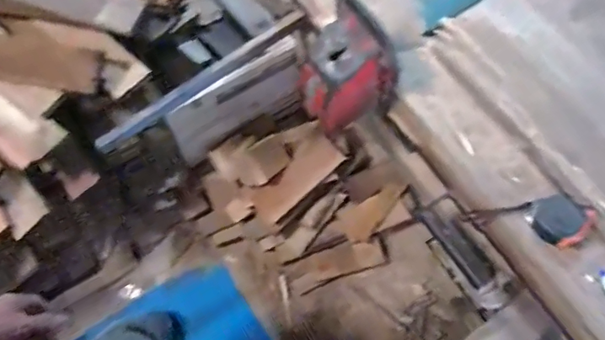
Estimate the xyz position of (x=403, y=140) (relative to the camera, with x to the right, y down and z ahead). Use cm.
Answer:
(17.3, -5.0, 84.1)

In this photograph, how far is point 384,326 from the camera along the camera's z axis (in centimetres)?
132.5

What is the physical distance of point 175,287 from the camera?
1359mm

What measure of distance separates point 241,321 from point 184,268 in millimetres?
216

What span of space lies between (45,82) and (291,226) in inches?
26.70

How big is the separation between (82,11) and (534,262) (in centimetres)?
96.2

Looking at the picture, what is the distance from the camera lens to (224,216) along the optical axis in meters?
1.34

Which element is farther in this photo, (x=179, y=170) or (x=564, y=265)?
(x=179, y=170)

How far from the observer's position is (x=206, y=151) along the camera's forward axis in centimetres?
131.0

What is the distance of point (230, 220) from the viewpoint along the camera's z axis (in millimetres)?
1335

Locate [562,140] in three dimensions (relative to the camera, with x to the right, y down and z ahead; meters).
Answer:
(0.390, -0.044, 0.733)

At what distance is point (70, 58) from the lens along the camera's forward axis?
38.04 inches

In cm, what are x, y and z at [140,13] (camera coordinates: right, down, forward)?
(-31.7, -30.7, 95.6)

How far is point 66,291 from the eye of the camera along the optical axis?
1.30m

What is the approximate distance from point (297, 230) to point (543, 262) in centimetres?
73.0

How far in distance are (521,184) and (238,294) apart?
2.908 ft

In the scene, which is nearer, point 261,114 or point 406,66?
point 406,66

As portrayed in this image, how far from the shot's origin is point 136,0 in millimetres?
980

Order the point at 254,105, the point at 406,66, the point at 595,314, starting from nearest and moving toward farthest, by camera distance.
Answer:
the point at 595,314 < the point at 406,66 < the point at 254,105

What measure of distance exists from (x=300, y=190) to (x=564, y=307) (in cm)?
72.6

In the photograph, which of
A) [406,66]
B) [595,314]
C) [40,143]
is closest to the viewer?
[595,314]

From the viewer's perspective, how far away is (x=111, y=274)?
52.37 inches

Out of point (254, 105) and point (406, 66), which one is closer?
point (406, 66)
